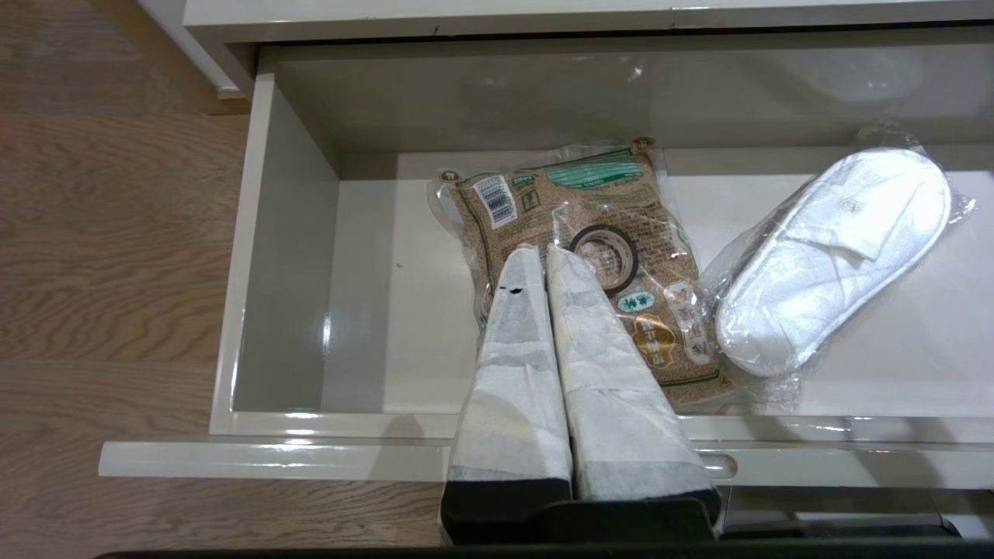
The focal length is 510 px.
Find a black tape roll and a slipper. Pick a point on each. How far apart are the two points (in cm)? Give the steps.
Black tape roll: pixel (606, 234), depth ≈ 45.6 cm
Slipper: pixel (857, 227), depth ≈ 45.0 cm
Difference across the image ≈ 22.5 cm
Depth difference = 45.6 − 45.0 = 0.6 cm
Total distance = √(difference across the image² + depth difference²) = √(22.5² + 0.6²) = 22.5 cm
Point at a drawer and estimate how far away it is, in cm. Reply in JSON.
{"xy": [350, 332], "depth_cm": 49.8}
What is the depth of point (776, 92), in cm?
42.0
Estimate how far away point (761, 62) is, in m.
0.379
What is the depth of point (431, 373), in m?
0.486
